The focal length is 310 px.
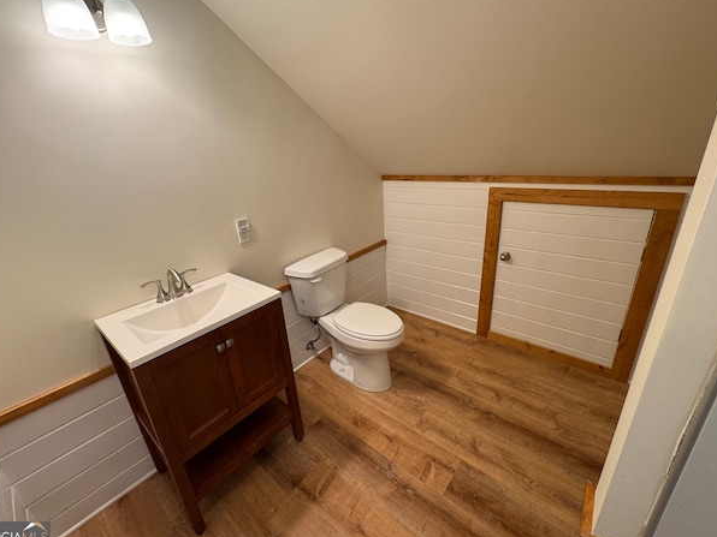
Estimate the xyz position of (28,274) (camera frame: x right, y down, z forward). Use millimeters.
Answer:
(-1112, 20, 1022)

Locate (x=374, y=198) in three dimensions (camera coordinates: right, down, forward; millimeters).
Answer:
(119, -540, 2416)

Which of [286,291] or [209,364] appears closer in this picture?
[209,364]

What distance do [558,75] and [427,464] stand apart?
5.57 ft

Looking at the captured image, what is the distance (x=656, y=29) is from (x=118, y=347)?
1.91 metres

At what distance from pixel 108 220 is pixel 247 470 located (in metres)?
1.26

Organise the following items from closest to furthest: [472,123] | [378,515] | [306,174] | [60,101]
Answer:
[60,101]
[378,515]
[472,123]
[306,174]

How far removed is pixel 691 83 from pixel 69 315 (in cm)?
228

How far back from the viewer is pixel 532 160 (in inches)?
66.4

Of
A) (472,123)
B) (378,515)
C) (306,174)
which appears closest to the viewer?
(378,515)

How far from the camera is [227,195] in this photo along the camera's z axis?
58.9 inches

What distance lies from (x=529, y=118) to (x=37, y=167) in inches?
73.8

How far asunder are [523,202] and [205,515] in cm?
225

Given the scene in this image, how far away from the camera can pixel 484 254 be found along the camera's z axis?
7.06 ft

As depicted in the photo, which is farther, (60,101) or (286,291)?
(286,291)

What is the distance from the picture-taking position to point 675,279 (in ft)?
1.41

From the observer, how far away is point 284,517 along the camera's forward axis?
1308 mm

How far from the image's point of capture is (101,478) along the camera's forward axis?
132cm

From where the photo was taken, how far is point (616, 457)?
0.54 m

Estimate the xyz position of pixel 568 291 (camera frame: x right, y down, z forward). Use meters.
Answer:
(1.25, 0.13, 1.92)

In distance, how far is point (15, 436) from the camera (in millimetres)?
1070

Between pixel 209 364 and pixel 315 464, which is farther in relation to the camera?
pixel 315 464

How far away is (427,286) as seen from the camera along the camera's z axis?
253 cm
